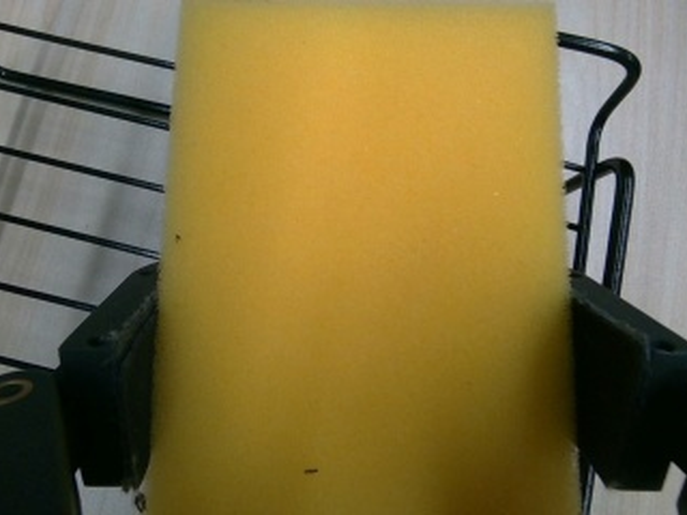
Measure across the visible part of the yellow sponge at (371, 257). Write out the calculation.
Physical span ≈ 6.8 cm
Edge pixels: (164, 257), (563, 257)
Span in the image = 563 - 164 = 399 px
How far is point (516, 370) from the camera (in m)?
0.075
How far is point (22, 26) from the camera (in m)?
0.164
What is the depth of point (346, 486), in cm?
7.2
